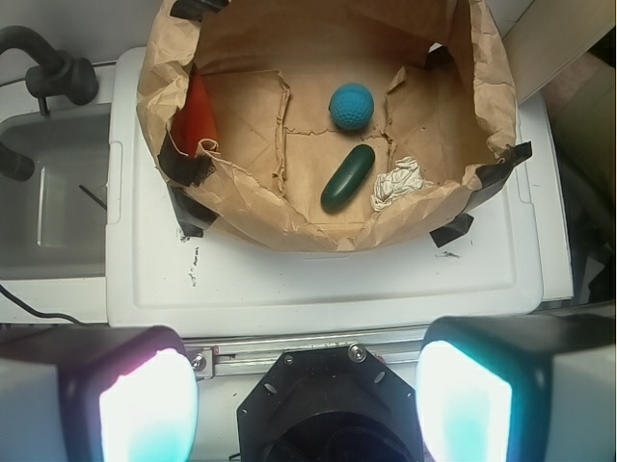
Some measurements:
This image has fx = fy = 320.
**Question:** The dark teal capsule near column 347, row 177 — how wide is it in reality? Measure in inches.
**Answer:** 1.1 inches

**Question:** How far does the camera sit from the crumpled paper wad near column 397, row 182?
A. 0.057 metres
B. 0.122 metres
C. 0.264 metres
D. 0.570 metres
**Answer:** C

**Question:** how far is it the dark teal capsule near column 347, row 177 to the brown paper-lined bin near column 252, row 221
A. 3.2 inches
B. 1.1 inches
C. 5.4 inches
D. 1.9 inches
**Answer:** C

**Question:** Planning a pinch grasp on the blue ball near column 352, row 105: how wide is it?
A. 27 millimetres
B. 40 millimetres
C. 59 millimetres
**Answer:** B

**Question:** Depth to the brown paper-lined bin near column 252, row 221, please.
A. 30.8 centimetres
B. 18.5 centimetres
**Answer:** B

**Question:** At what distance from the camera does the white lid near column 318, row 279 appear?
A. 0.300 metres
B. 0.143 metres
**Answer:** A

